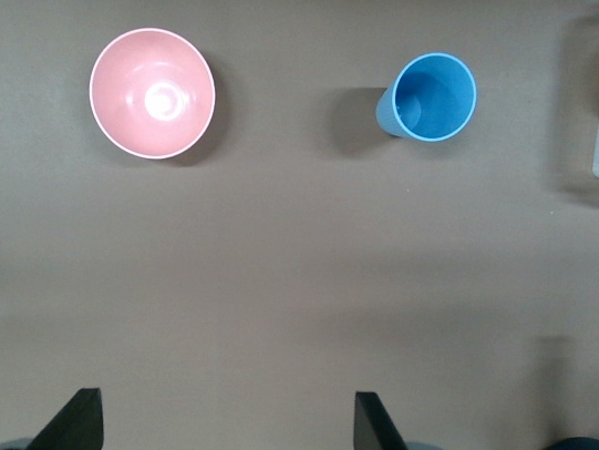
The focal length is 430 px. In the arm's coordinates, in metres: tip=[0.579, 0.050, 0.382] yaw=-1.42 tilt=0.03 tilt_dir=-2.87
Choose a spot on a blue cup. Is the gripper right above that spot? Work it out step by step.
Blue cup: at (429, 104)
Spot straight below the gripper: (248, 248)
Offset right in the picture ≈ 0.212 m
Offset up in the picture ≈ 0.170 m
Picture right, in the arm's axes = (cos(yaw), sin(yaw)) = (cos(-1.42), sin(-1.42)) = (0.150, -0.989)
Picture up, in the arm's axes = (-sin(yaw), cos(yaw)) = (0.989, 0.150)
Move = offset right · picture right + offset up · picture up = 0.212 · (0.150, -0.989) + 0.170 · (0.989, 0.150) = (0.200, -0.184) m
Goal = tip + move = (0.579, 0.050) + (0.200, -0.184) = (0.779, -0.134) m
Distance to move = √(0.200² + (-0.184)²) = 0.272 m
Lined up (within 0.02 m)? 0.272 ≥ 0.02, so no
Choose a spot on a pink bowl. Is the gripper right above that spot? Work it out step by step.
Pink bowl: at (153, 92)
Spot straight below the gripper: (248, 248)
Offset right in the picture ≈ -0.109 m
Offset up in the picture ≈ 0.189 m
Picture right, in the arm's axes = (cos(yaw), sin(yaw)) = (cos(-1.42), sin(-1.42)) = (0.150, -0.989)
Picture up, in the arm's axes = (-sin(yaw), cos(yaw)) = (0.989, 0.150)
Move = offset right · picture right + offset up · picture up = -0.109 · (0.150, -0.989) + 0.189 · (0.989, 0.150) = (0.171, 0.136) m
Goal = tip + move = (0.579, 0.050) + (0.171, 0.136) = (0.750, 0.186) m
Distance to move = √(0.171² + 0.136²) = 0.218 m
Lined up (within 0.02 m)? 0.218 ≥ 0.02, so no
